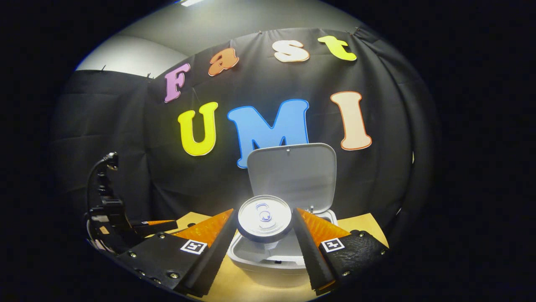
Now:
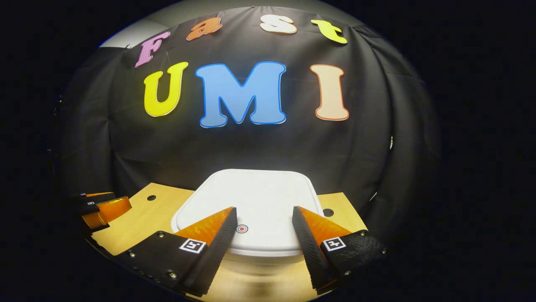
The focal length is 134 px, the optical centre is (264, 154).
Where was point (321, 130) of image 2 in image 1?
[348, 160]
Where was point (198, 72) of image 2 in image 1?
[229, 116]
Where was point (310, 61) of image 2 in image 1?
[329, 90]
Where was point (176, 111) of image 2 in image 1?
[214, 151]
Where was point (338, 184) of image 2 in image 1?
[366, 206]
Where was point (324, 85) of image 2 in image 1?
[346, 115]
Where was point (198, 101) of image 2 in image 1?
[233, 143]
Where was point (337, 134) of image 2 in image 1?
[362, 160]
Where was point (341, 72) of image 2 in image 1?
[359, 96]
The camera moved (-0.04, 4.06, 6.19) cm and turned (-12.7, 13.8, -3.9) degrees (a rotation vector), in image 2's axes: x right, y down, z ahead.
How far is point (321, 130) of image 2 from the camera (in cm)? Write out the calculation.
In image 1: (348, 160)
Lens distortion: too large to triangulate
Depth ≈ 49.9 cm
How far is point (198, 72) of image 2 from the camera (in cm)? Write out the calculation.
In image 1: (229, 116)
Lens distortion: too large to triangulate
Depth ≈ 40.5 cm
